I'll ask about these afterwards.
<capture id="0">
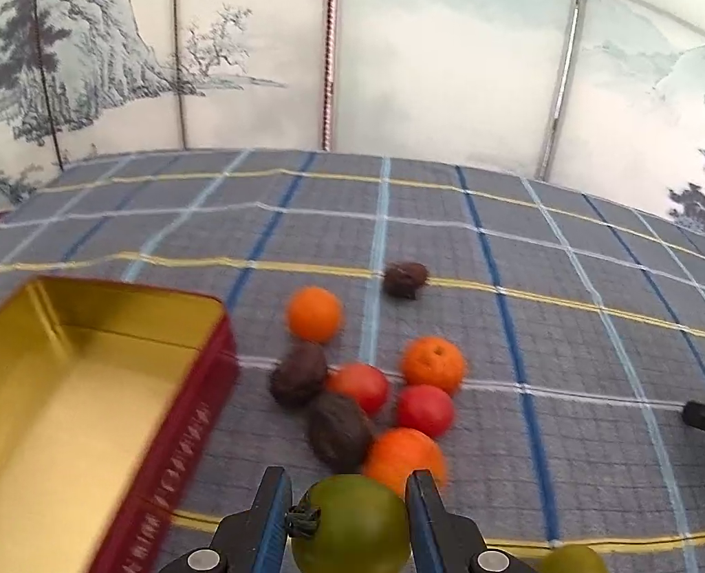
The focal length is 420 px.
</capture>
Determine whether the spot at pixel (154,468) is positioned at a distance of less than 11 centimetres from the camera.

No.

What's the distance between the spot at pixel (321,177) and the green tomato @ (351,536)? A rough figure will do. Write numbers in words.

Forty-seven centimetres.

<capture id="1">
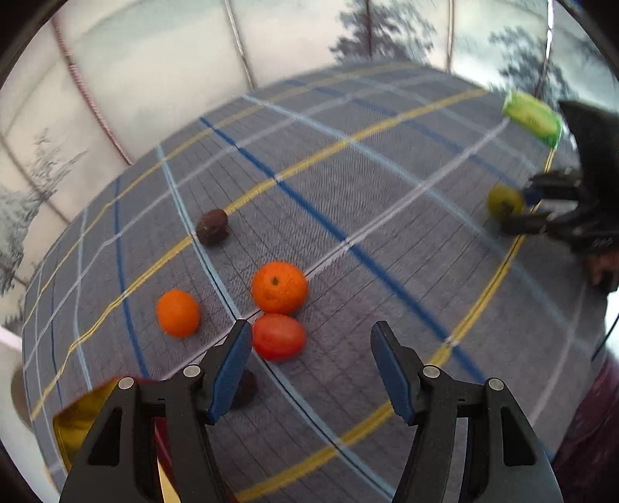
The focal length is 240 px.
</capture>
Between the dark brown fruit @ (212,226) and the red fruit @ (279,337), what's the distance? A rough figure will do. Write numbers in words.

Eleven centimetres.

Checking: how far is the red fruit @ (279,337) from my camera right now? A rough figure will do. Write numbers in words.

Thirteen centimetres.

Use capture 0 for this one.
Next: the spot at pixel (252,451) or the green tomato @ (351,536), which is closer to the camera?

The green tomato @ (351,536).

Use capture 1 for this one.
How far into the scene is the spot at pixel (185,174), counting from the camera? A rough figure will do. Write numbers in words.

Twenty-eight centimetres.

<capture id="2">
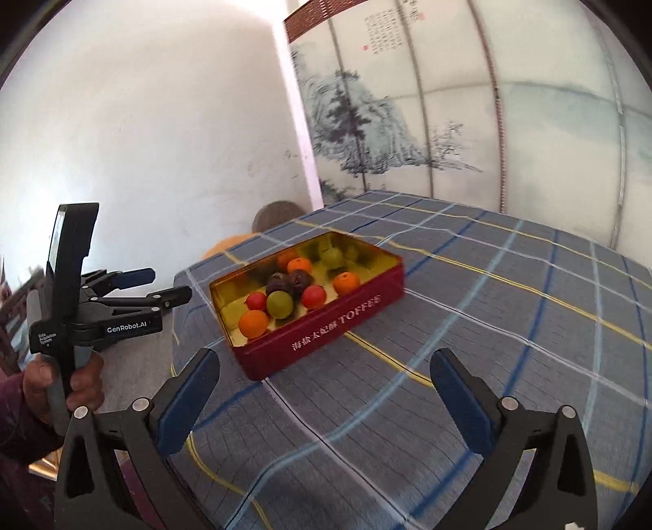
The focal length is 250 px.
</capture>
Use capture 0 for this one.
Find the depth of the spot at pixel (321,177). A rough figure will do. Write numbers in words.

Fifty-two centimetres.

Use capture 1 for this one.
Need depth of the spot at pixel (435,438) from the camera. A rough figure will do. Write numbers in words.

Four centimetres.

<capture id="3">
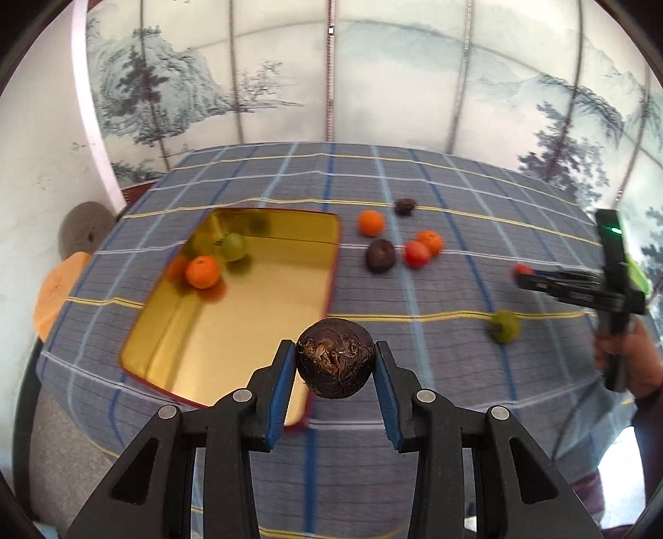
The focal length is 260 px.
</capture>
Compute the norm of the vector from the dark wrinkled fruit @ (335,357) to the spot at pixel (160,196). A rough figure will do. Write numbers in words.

Fifty-five centimetres.

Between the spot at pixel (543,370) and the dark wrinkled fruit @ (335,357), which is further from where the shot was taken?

The spot at pixel (543,370).

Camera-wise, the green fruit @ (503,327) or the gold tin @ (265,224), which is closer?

The green fruit.

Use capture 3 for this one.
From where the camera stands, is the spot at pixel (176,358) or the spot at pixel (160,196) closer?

The spot at pixel (176,358).

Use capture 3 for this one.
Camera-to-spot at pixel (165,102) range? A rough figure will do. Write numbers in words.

Eighty-five centimetres.

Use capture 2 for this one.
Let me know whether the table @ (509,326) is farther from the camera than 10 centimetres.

Yes.

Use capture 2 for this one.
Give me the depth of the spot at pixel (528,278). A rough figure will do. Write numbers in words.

Twenty-nine centimetres.

